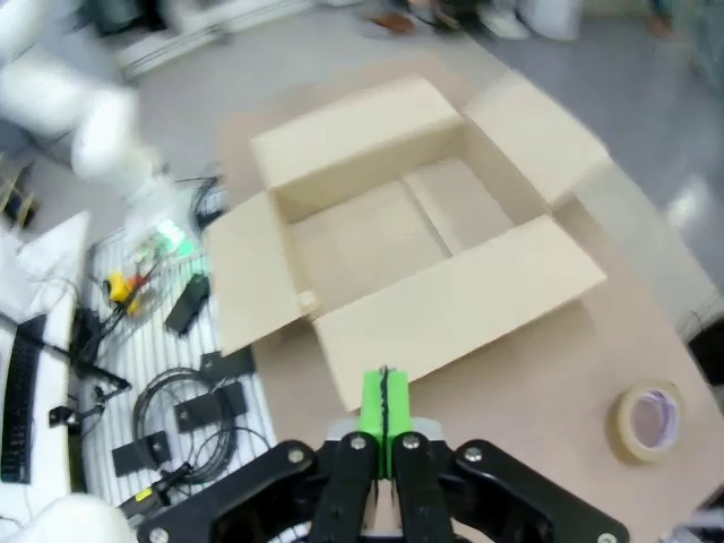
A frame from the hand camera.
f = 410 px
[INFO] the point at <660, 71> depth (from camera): 2.13 m
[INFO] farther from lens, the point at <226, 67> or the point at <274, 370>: The point at <226, 67>
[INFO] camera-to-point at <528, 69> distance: 2.25 m
